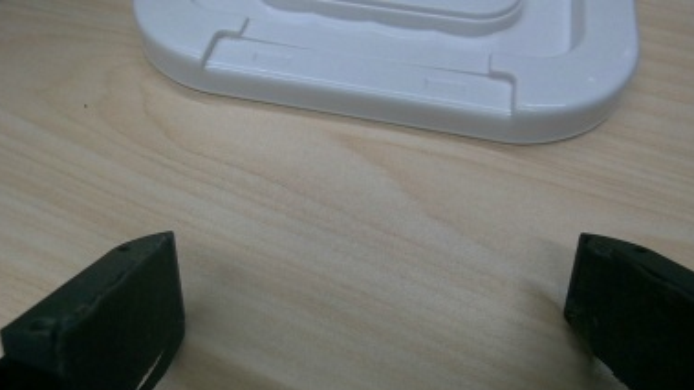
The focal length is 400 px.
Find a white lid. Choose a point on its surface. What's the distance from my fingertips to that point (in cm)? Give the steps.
Where the fingertips would meet: pixel (369, 242), depth ≈ 11.2 cm
White lid: pixel (508, 70), depth ≈ 11.8 cm
Ahead = object depth - fingertip depth = 11.8 - 11.2 = 0.6 cm
Right of the fingertips ≈ 4.2 cm
Down from the fingertips ≈ -5.1 cm
Straight-line distance = √(ahead² + right² + down²) = √(0.6² + 4.2² + (-5.1)²) = 6.6 cm
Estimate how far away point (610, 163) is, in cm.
11.7
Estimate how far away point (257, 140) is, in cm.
12.1
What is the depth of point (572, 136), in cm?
12.2
